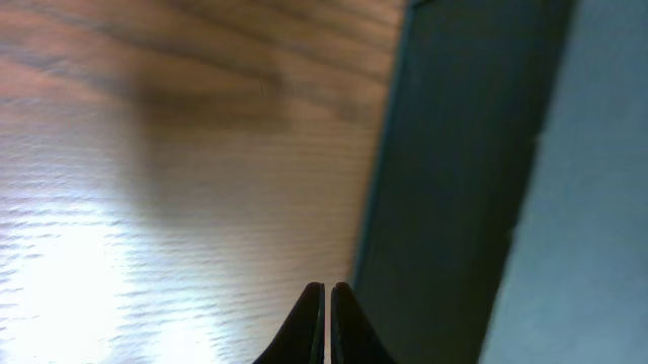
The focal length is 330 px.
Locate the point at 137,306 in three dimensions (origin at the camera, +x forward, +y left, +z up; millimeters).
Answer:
(135, 79, -52)

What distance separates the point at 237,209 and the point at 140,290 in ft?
0.17

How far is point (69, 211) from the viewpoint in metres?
0.12

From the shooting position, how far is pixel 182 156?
0.430 feet

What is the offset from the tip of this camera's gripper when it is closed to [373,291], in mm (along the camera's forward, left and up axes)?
(68, -24, -21)

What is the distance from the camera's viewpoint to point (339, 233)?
172 mm

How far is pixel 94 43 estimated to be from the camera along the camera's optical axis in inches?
4.38

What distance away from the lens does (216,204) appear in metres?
0.14

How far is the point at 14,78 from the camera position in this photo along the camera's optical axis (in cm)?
10.4

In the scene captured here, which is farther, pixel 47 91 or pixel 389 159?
pixel 389 159

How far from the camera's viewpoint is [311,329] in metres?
0.07

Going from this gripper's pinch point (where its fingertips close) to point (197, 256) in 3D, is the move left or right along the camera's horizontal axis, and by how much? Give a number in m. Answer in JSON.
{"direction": "left", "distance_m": 0.055}

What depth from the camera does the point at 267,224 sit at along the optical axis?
0.503 ft

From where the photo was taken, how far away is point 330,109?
15.5 centimetres

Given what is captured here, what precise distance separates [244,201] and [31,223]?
7.4 centimetres

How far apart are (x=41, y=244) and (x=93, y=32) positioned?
7.7cm

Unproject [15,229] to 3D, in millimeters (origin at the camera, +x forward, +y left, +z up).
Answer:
(112, 107, -16)

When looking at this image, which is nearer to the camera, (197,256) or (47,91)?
(47,91)

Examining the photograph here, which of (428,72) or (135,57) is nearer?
(135,57)

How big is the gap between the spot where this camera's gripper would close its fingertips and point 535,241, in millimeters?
69

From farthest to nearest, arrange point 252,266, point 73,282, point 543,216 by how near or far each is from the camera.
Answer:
point 252,266 > point 73,282 > point 543,216

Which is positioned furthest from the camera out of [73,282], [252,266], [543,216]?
[252,266]

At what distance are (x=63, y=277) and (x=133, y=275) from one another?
0.075 feet

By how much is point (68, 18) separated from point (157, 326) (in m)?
0.12

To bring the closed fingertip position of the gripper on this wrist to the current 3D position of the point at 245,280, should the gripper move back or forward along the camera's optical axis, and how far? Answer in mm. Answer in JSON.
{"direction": "forward", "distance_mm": 59}

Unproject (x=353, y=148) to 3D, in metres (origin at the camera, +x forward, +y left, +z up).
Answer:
(0.165, -0.014, 0.017)
